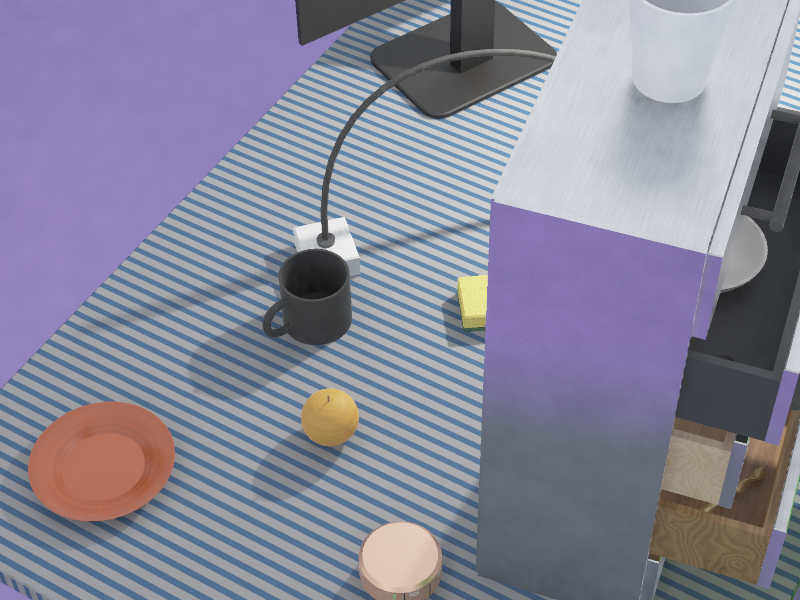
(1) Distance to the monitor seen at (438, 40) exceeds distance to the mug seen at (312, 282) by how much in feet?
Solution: 1.0 ft.
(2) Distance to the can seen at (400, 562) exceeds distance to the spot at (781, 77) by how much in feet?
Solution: 0.7 ft.
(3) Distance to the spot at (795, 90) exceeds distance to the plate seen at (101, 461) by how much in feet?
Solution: 1.3 ft.
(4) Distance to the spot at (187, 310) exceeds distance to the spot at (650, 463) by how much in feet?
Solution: 1.6 ft.
